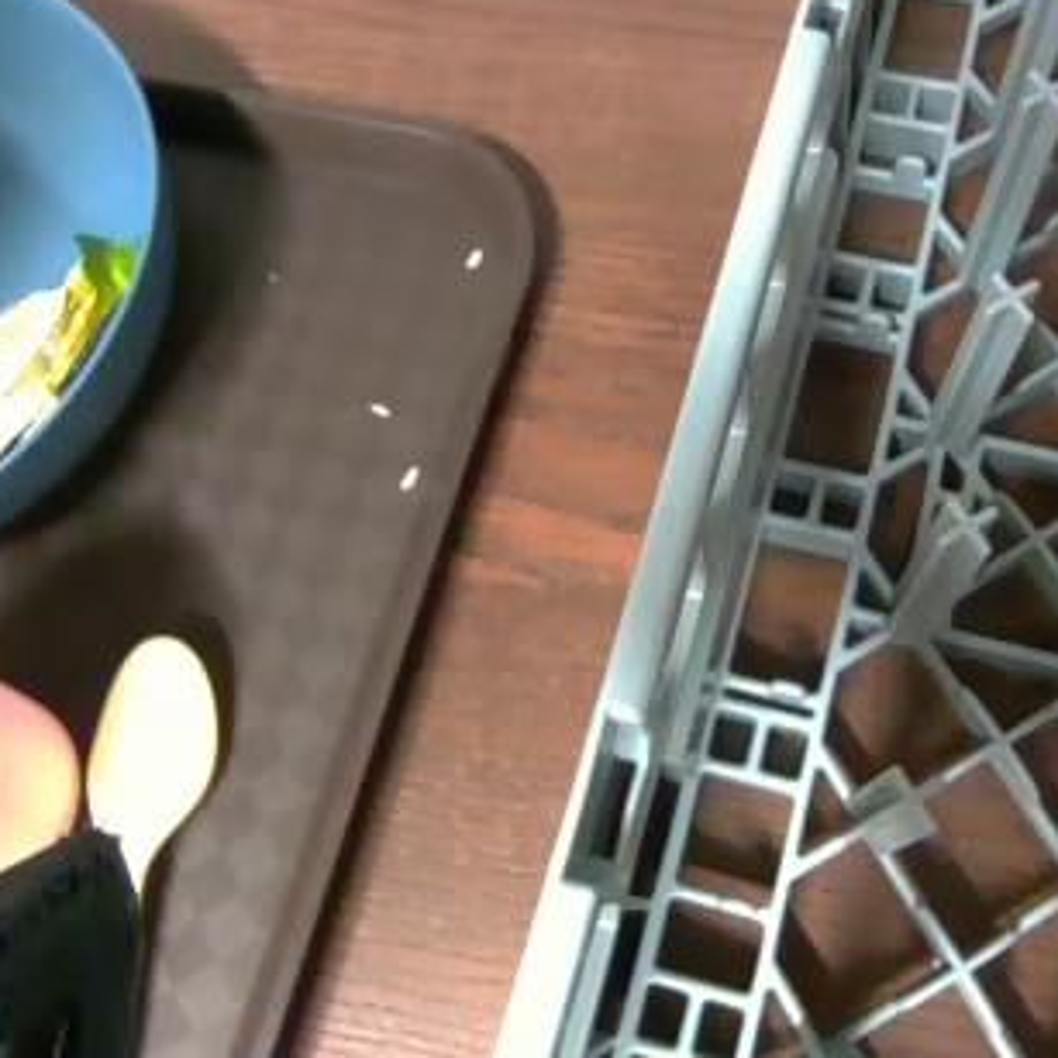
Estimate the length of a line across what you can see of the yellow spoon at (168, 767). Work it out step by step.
Real size ≈ 3.2 cm
Edge pixels: (96, 748), (209, 778)
Apparent size = √((209 − 96)² + (778 − 748)²) = 117 px
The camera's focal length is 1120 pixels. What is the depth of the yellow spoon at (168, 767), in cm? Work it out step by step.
Depth = focal length × real size / apparent size = 1120 × 3.2 / 117 = 30.6 cm
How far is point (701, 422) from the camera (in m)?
0.220
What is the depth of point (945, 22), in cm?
36.2
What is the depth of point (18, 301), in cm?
32.4
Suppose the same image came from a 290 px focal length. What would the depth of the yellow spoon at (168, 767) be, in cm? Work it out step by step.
Depth = focal length × real size / apparent size = 290 × 3.2 / 117 = 7.9 cm
